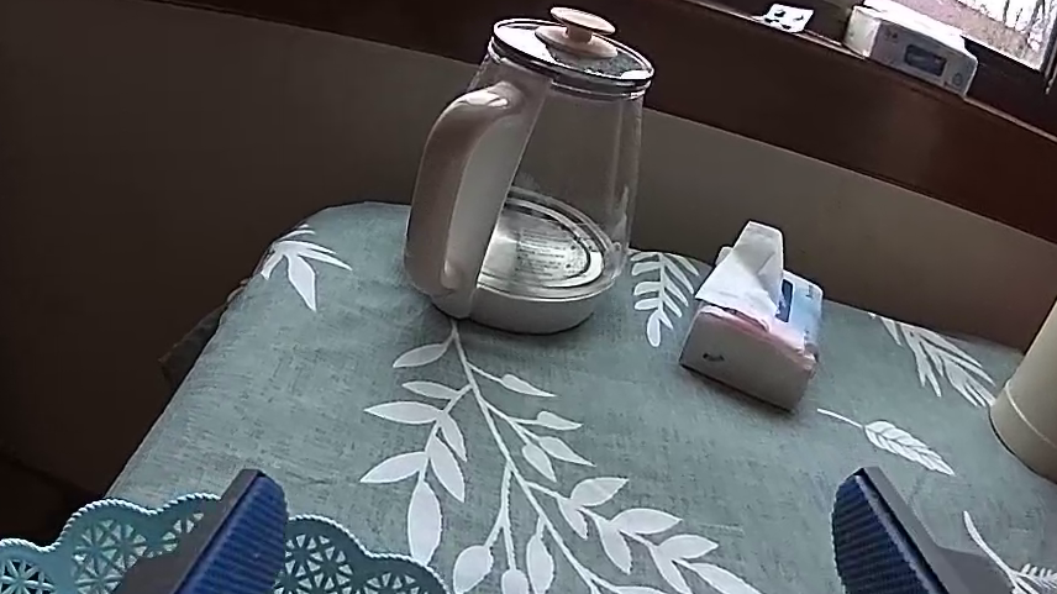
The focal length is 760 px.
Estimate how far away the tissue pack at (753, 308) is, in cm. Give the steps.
True span ≈ 9.3 cm
Edges: (701, 286), (818, 335)
Span in the image = sqrt((818 - 701)^2 + (335 - 286)^2) = 127 px
Depth = focal length * true span / span in the image = 760 * 9.3 / 127 = 55.7 cm
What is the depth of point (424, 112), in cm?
73.3
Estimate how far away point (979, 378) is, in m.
0.64
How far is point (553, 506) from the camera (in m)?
0.38
